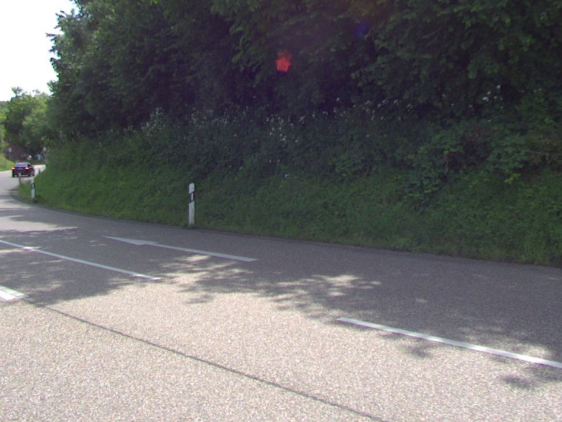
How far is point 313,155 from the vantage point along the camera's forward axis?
14561mm

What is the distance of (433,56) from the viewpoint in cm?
1231

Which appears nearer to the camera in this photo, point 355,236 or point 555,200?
point 555,200

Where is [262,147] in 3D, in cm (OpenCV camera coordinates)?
(-50, -168, 1607)

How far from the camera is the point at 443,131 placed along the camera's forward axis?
12630mm

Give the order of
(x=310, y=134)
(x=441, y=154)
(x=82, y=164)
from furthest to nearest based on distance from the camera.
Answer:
(x=82, y=164) > (x=310, y=134) > (x=441, y=154)

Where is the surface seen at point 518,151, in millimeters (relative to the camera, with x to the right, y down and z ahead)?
(4253, -1039, 10756)

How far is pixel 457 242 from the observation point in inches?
411

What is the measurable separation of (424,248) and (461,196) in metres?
1.64

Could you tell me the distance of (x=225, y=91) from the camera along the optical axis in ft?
59.8

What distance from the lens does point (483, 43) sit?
12.4 metres

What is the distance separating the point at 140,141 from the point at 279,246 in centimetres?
1155

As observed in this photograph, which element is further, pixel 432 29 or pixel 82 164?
pixel 82 164

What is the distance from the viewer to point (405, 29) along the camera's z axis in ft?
44.7

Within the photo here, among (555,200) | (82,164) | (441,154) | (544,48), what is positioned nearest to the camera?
(555,200)

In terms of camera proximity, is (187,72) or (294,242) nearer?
(294,242)

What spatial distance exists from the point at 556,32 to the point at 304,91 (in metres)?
6.80

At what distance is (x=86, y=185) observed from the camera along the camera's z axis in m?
23.1

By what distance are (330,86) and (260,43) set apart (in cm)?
223

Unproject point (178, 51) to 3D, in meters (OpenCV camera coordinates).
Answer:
(-3.74, -5.65, 21.05)

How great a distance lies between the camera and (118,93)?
2122 centimetres

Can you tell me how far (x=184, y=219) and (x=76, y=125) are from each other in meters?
15.3

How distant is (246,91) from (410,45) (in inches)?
245
